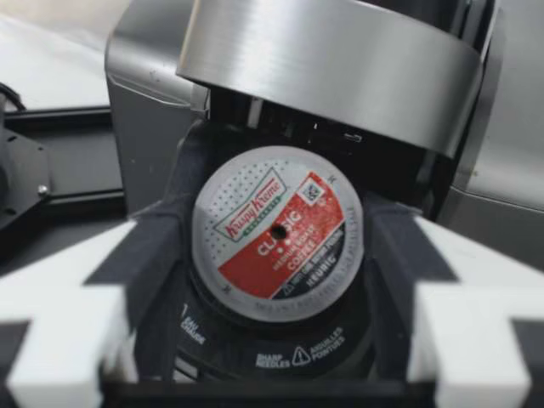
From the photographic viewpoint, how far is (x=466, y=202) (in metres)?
0.236

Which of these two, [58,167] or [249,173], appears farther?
[58,167]

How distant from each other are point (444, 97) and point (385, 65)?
0.080ft

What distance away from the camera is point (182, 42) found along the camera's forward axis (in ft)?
0.826

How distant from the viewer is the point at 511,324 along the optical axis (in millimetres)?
63

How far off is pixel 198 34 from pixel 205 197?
2.70 inches

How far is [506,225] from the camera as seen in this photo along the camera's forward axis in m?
0.240

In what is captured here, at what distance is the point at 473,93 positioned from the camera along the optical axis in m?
0.182

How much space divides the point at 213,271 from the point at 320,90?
0.060m

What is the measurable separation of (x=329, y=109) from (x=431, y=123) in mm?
34

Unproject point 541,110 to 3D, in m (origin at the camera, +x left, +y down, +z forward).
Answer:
(-0.123, -0.046, 0.245)

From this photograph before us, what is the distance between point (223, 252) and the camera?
4.77 inches

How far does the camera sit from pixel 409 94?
0.154m

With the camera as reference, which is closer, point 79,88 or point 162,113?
point 162,113

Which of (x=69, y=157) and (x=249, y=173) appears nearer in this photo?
(x=249, y=173)

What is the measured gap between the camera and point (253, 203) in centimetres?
11.9

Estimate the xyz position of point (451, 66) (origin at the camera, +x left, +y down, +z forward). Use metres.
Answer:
(-0.054, -0.043, 0.161)

